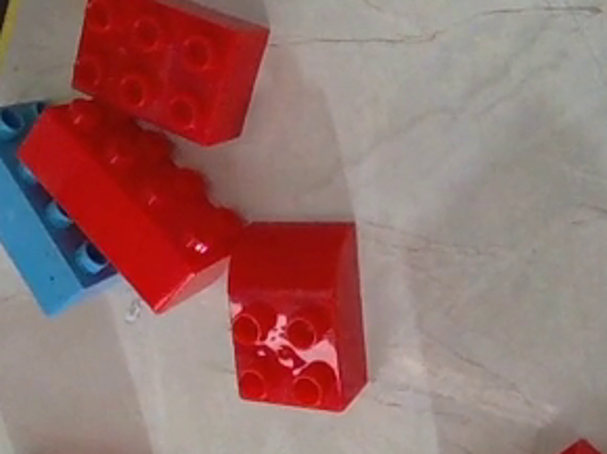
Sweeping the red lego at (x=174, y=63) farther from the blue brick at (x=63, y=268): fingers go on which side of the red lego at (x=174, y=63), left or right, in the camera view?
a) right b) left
b
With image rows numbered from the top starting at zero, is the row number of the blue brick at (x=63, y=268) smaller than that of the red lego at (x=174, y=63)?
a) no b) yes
a
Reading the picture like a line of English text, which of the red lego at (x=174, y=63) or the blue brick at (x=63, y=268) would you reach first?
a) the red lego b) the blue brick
b
